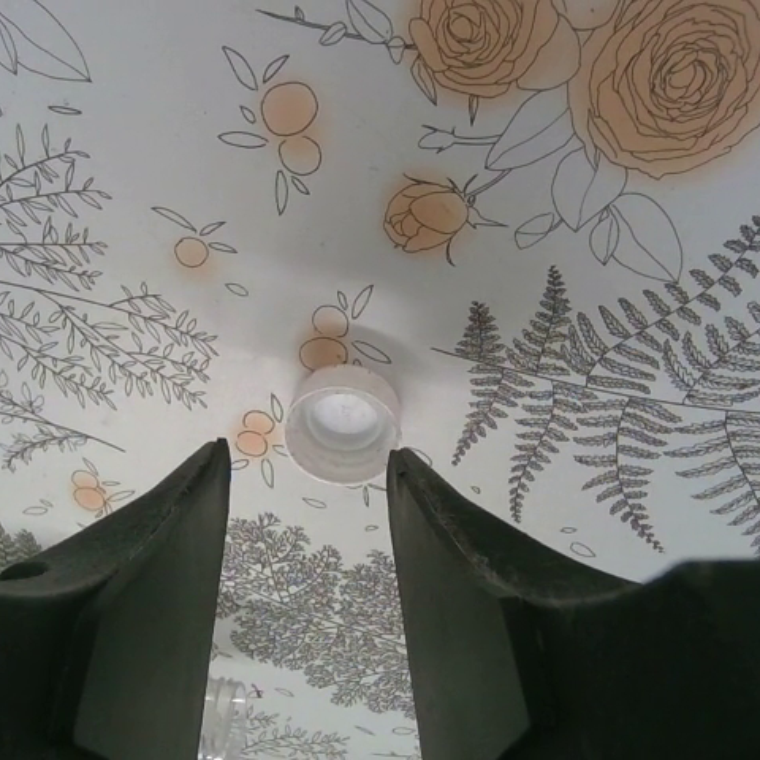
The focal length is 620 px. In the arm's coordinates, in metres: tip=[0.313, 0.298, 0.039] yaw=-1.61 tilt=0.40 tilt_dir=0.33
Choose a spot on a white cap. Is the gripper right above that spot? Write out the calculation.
White cap: at (344, 423)
Going straight down, the gripper lands at: (321, 408)
Gap right in the picture ≈ 0.006 m
Gap up in the picture ≈ -0.004 m
Picture right, in the arm's axes = (cos(yaw), sin(yaw)) = (cos(-1.61), sin(-1.61)) = (-0.039, -0.999)
Picture up, in the arm's axes = (-sin(yaw), cos(yaw)) = (0.999, -0.039)
Move = gap right × picture right + gap up × picture up = 0.006 × (-0.039, -0.999) + (-0.004) × (0.999, -0.039) = (-0.004, -0.006) m
New position = tip + move = (0.313, 0.298) + (-0.004, -0.006) = (0.309, 0.292) m
Length of the move = √((-0.004)² + (-0.006)²) = 0.007 m
Lined up (within 0.02 m)? 0.007 < 0.02, so yes
